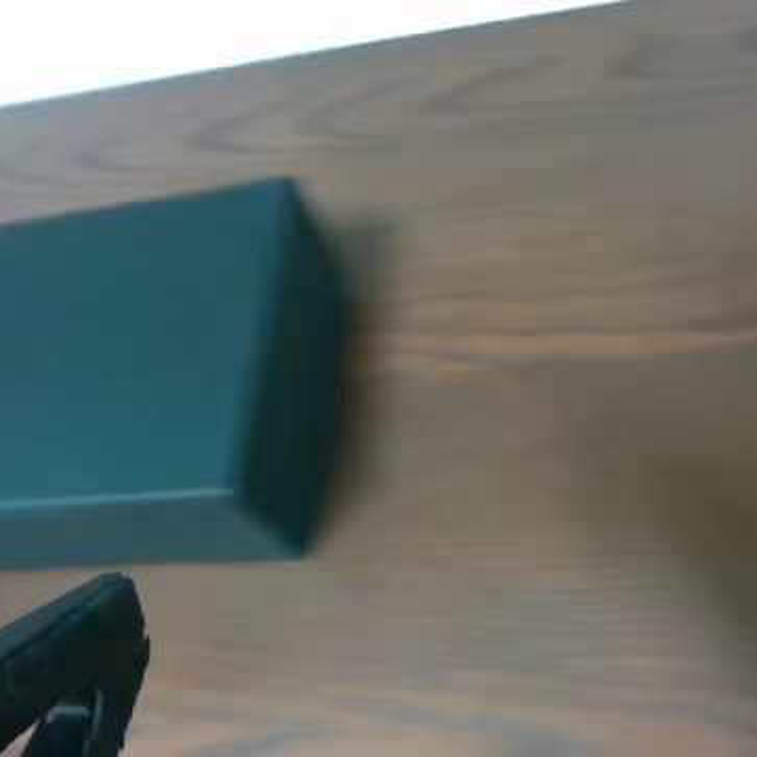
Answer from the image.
Prompt: Left/right offset of the container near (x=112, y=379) with respect to the end effector?
Response: Left: 0.161 m.

Prompt: What is the projected distance from the fingertips to the container along the approach direction?
Response: 0.207 m.

